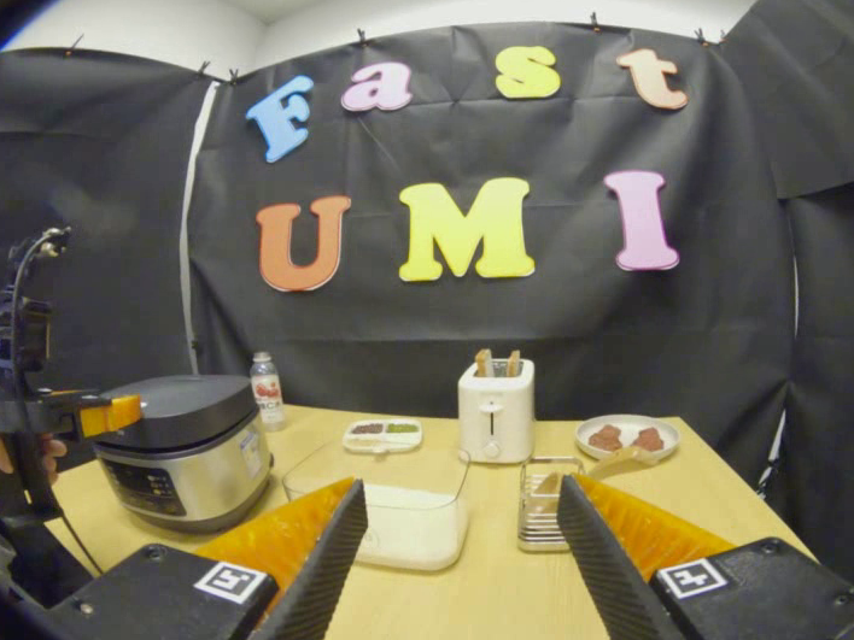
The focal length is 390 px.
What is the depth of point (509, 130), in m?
0.94
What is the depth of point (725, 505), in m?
0.39
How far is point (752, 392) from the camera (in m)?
0.81
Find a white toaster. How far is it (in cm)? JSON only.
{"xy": [493, 395], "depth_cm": 60.0}
